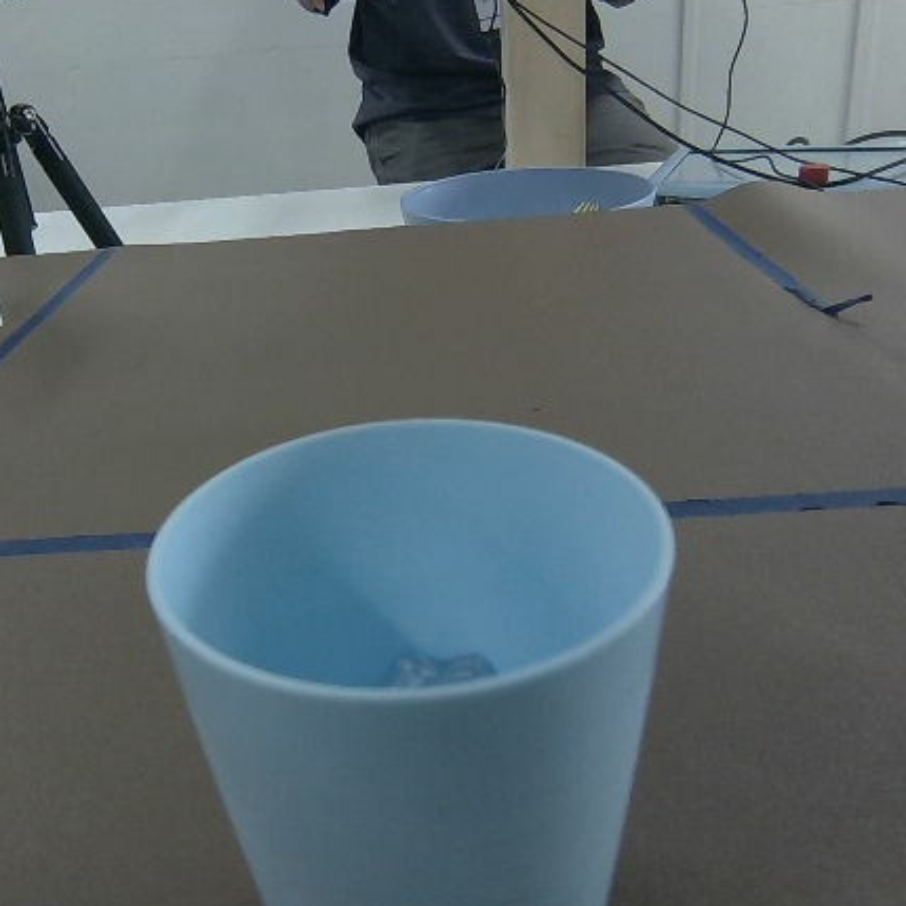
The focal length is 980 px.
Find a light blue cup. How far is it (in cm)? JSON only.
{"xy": [350, 550], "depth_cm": 17.9}
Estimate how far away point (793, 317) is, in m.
0.454
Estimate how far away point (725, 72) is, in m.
2.424
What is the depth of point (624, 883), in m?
0.186
